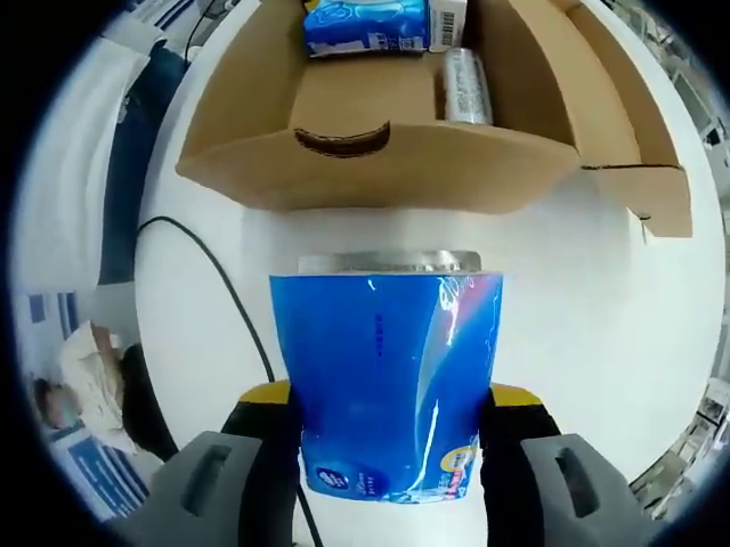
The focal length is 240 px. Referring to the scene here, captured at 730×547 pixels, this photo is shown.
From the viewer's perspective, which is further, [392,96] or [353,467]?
[392,96]

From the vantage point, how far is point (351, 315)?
74 mm

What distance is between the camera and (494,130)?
0.05 meters

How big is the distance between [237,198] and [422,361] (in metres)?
0.12

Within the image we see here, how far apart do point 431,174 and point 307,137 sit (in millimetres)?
49

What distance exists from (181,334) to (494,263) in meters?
0.28

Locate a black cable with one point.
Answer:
[234,295]

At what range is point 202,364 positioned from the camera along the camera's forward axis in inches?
6.67

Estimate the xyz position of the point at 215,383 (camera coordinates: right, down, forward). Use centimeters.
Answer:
(-15.4, 10.0, 16.9)

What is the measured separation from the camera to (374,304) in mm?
73

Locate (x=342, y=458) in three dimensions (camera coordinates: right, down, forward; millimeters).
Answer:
(-15, 72, 74)

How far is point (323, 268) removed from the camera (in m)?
0.15

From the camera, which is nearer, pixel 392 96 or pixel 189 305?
pixel 392 96

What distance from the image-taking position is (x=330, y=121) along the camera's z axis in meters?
0.15

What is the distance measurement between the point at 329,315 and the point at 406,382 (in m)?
0.03

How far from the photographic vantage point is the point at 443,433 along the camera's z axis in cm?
7.3

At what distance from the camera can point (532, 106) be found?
70 mm

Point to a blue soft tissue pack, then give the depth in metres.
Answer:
(384, 382), 0.072 metres

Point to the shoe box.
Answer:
(376,154)

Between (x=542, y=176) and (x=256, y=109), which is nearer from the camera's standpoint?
(x=542, y=176)
